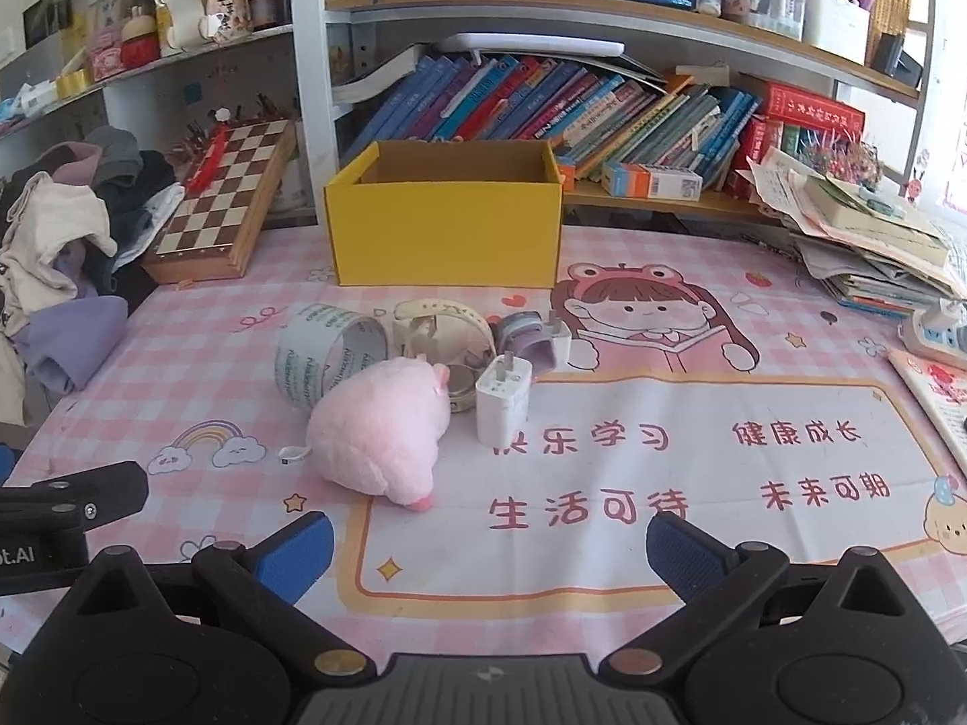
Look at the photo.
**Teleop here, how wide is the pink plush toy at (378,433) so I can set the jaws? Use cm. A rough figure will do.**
Something like 8 cm.

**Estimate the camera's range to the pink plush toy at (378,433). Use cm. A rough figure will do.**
28 cm or so.

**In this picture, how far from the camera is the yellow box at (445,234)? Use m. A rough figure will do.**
0.49 m.

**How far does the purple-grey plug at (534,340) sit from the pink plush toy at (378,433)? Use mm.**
Somewhere around 143 mm.

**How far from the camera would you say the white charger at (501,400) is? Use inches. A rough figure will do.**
Somewhere near 13 in.

